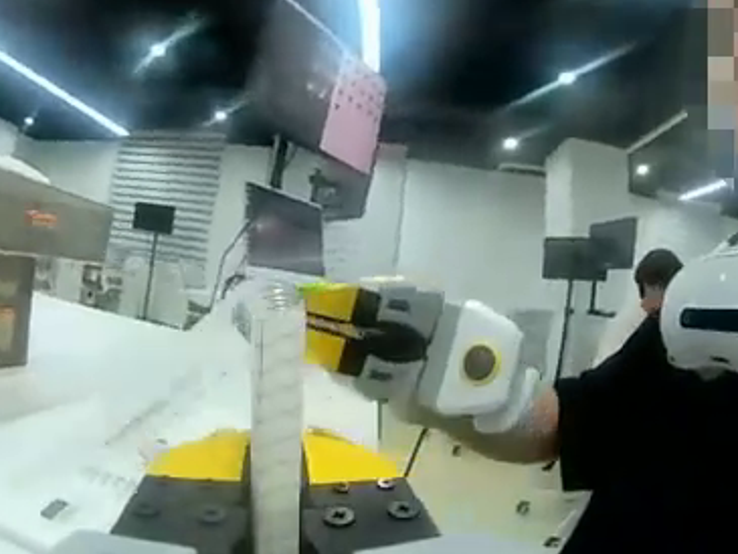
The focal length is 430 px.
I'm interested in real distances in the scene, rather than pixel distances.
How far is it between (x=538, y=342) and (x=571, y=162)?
175.7cm

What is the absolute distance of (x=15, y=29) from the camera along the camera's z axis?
7.368 ft

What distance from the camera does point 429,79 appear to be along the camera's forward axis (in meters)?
3.43

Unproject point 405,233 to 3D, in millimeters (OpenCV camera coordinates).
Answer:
(428, -495, 4962)

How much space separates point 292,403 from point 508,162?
16.448 feet

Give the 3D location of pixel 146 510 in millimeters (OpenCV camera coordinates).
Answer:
(-38, 46, 64)

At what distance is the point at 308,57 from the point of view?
0.98m

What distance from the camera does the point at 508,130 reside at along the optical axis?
4.15m

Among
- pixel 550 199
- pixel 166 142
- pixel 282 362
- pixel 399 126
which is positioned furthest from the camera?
pixel 166 142

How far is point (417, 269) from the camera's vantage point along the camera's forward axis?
16.003 ft

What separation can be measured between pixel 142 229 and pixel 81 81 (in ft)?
6.23

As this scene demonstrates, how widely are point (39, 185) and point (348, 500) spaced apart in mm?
333

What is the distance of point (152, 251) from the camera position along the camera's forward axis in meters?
4.58

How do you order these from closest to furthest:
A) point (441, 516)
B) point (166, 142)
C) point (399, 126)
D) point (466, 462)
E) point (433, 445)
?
point (441, 516)
point (466, 462)
point (433, 445)
point (399, 126)
point (166, 142)

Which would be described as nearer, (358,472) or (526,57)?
(358,472)

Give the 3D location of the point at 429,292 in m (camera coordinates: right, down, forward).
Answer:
(0.040, 0.010, 0.282)

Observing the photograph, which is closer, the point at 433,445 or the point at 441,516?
the point at 441,516

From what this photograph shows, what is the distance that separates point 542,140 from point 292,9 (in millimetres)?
3899

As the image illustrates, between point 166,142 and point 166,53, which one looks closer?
point 166,53

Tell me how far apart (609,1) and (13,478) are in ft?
10.87

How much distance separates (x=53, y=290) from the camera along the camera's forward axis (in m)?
3.12

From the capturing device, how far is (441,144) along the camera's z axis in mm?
4666

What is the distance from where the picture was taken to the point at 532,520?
1558 mm
